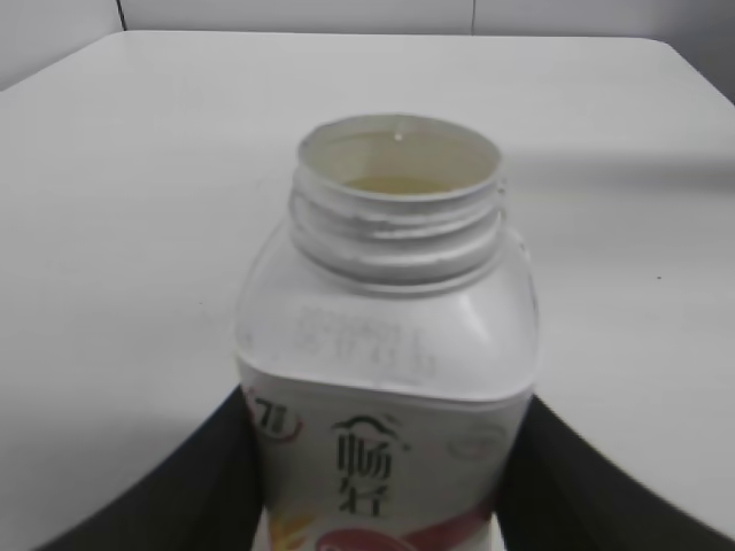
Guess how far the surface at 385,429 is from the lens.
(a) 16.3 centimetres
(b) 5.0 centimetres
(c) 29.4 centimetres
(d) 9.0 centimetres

(d)

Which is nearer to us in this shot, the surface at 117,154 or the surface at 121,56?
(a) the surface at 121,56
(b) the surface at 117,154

(b)

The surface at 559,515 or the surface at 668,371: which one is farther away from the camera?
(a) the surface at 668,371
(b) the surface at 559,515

(a)

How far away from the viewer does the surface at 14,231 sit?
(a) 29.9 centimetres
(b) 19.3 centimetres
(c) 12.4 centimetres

(a)

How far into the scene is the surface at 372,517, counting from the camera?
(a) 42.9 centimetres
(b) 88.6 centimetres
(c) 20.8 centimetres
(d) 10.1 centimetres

(d)

